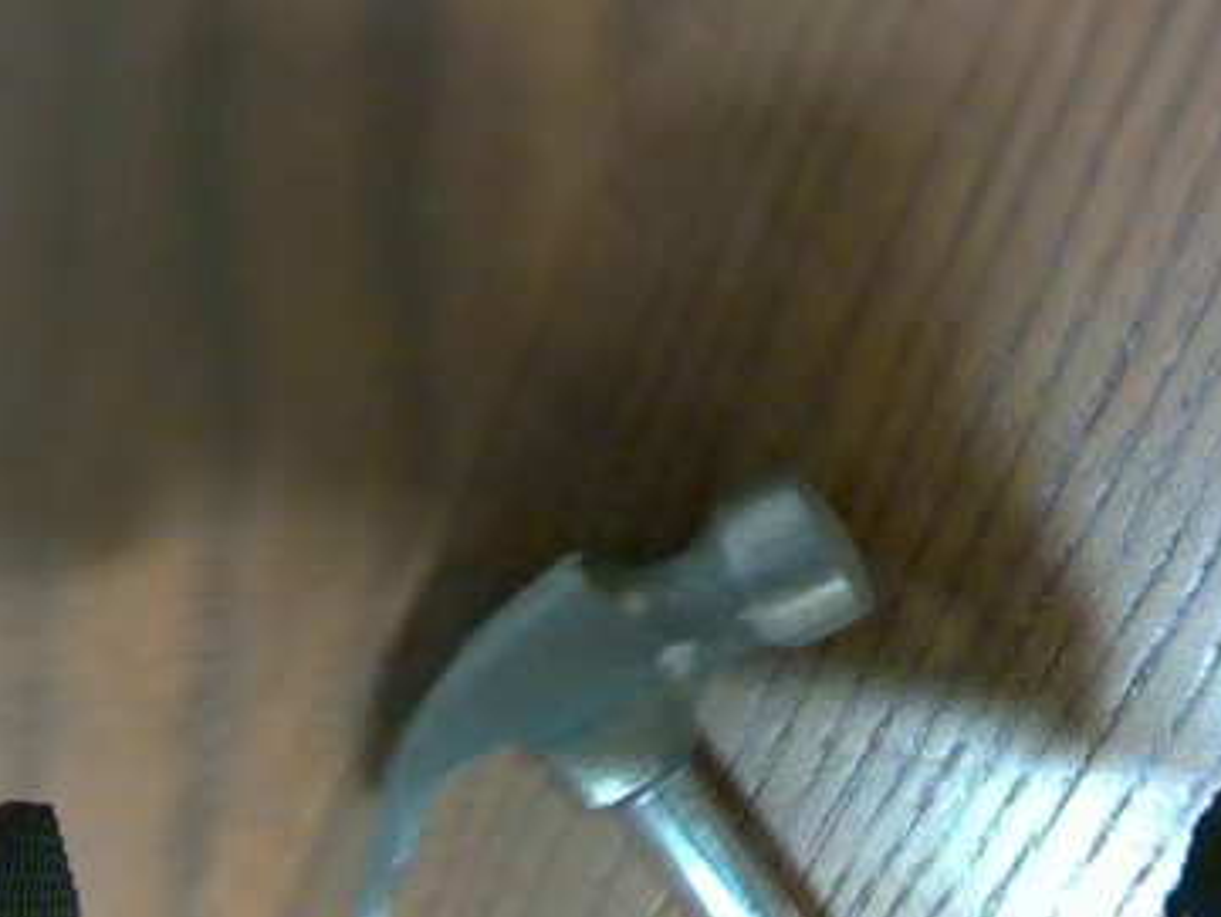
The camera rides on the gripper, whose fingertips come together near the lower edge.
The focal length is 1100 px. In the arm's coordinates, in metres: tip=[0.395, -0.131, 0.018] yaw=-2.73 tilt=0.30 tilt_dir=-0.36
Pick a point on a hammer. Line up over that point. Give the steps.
Hammer: pixel (569, 681)
Going straight down, the gripper lands at: (614, 786)
Gap right in the picture ≈ -0.005 m
Gap up in the picture ≈ 0.011 m
Picture right, in the arm's axes = (cos(yaw), sin(yaw)) = (cos(-2.73), sin(-2.73)) = (-0.916, -0.400)
Picture up, in the arm's axes = (-sin(yaw), cos(yaw)) = (0.400, -0.916)
Move = gap right × picture right + gap up × picture up = -0.005 × (-0.916, -0.400) + 0.011 × (0.400, -0.916) = (0.009, -0.008) m
Goal = tip + move = (0.395, -0.131) + (0.009, -0.008) = (0.404, -0.139) m
Length of the move = √(0.009² + (-0.008)²) = 0.012 m
Lined up before the move (within 0.02 m)? 0.012 < 0.02, so yes
